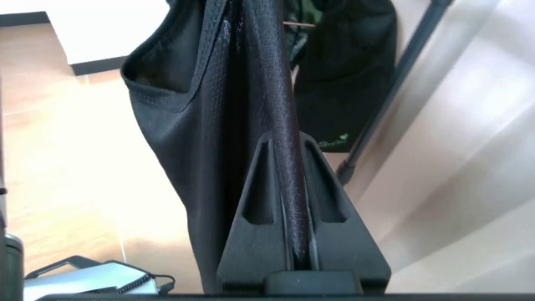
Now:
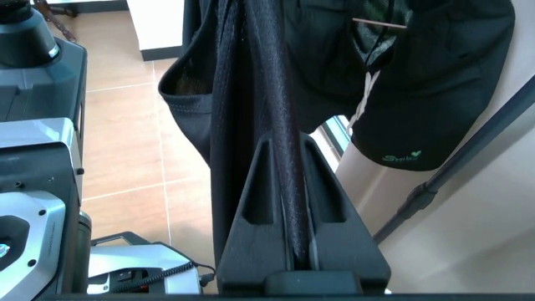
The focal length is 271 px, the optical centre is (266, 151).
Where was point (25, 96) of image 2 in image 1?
out of view
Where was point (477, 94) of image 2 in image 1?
[382, 80]
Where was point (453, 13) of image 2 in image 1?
[350, 12]
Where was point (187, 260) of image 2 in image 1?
[143, 273]
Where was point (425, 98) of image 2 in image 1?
[341, 87]
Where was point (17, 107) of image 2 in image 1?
out of view
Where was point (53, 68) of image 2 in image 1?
out of view
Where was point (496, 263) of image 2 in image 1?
[417, 223]
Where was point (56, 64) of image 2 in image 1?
out of view
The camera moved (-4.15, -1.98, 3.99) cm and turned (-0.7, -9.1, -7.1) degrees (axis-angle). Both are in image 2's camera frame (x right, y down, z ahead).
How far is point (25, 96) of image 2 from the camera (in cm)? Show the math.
Match in image 1: out of view, so can't triangulate
Depth by eye ≈ 42.9 cm
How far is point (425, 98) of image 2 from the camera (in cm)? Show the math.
Match in image 1: (341, 87)
Lens distortion: small
With the camera's turn undone = (341, 87) rotated by (0.7, 9.1, 7.1) degrees = (398, 93)
Shift in x = 398 - 425 = -27 px
Pixels from centre = 398 - 266 = 132 px
Depth = (focal length × move right - pixels from centre × move ahead) / shift = (271 × (-4.15) - 132 × 3.99) / (-27) = (-1124.65 - 526.68) / (-27) = -1651.33 / (-27) = 61.2 cm
